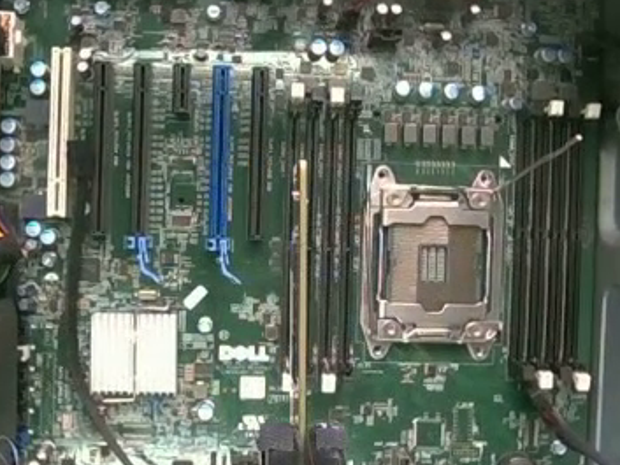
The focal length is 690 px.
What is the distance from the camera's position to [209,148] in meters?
0.362

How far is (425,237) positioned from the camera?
375mm

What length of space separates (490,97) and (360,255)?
0.111m

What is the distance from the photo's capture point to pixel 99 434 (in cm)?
35.6

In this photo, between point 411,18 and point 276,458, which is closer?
point 276,458

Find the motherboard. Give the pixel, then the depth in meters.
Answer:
(174, 279), 0.361 meters

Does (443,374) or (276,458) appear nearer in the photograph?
(276,458)

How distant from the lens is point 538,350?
38.3 centimetres

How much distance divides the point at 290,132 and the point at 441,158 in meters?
0.083

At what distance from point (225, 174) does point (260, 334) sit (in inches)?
3.41

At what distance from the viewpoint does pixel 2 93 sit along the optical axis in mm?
348

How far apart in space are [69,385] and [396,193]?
0.655 feet

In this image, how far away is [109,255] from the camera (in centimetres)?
35.6

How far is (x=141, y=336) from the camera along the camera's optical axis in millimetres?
353

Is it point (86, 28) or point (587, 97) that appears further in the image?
point (587, 97)

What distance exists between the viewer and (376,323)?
371 mm

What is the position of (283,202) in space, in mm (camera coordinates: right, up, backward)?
(-14, 16, -367)

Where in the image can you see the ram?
[302,279]

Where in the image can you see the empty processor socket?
[432, 265]

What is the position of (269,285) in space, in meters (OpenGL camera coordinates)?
(-0.022, -0.028, -0.367)
